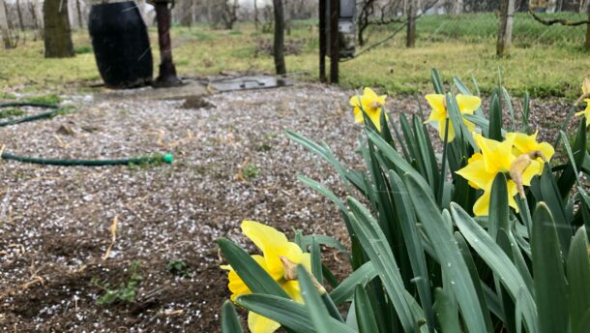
Question: Tell me the width of the small green weed located at (122,289) in the real world. (in mm) Just the number.
Answer: 85

Question: Compare the depth of the small green weed located at (122,289) and the daffodil petal located at (263,235); which is closer to the camera?
Answer: daffodil petal

